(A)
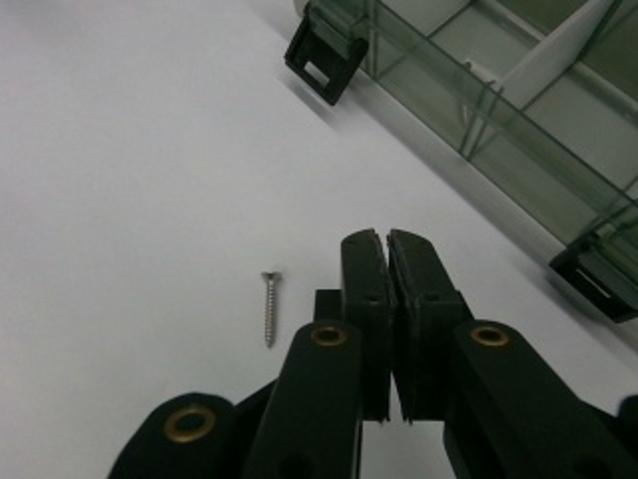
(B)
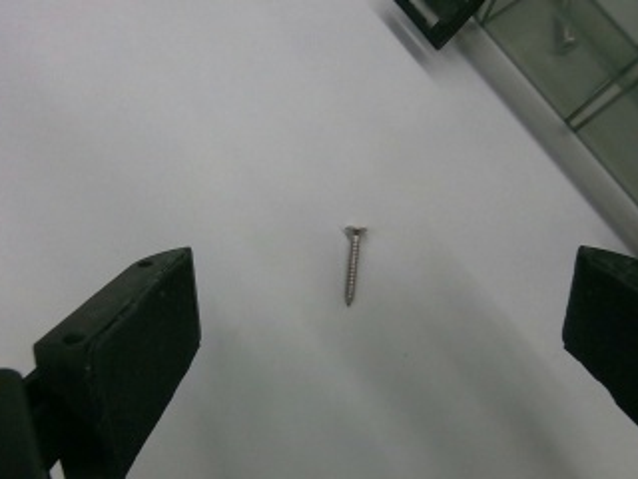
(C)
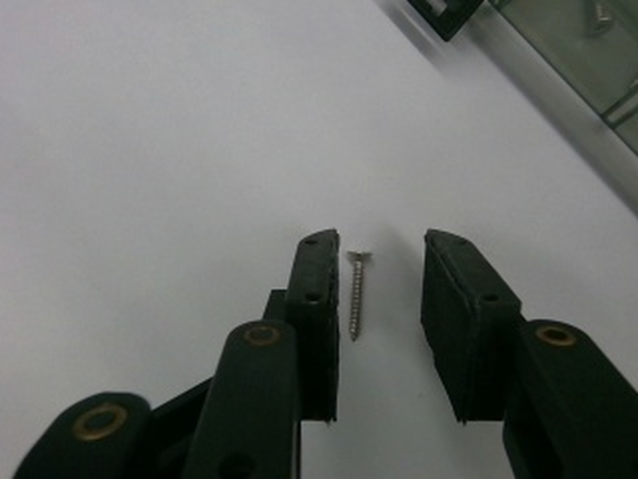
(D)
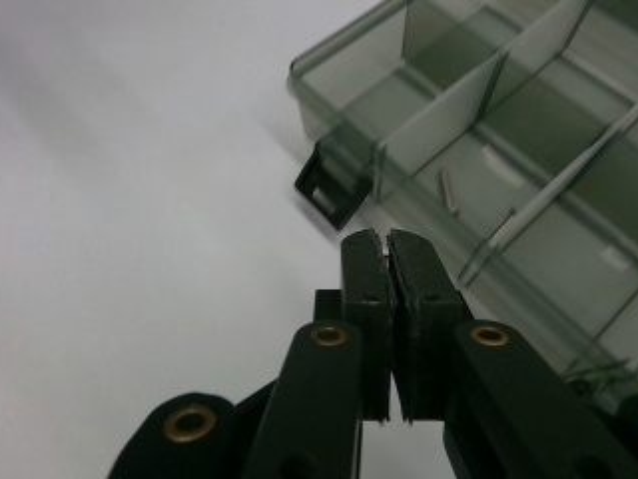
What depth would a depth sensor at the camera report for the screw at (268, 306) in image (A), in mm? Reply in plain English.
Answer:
It's about 144 mm away.
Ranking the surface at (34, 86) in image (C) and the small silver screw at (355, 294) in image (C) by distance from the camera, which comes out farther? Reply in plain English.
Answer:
The surface at (34, 86) in image (C) is the farther one.
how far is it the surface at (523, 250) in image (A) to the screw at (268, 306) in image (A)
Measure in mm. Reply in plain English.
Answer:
It comes to 88 mm.
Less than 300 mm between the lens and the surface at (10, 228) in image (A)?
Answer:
Yep
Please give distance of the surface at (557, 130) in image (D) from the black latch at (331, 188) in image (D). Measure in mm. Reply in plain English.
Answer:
Close to 87 mm.
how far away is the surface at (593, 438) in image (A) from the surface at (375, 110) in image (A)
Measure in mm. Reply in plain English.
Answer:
About 138 mm.
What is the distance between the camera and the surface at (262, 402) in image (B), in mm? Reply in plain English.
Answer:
It's roughly 133 mm from the lens.
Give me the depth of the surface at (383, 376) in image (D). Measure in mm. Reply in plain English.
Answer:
The depth is 76 mm.
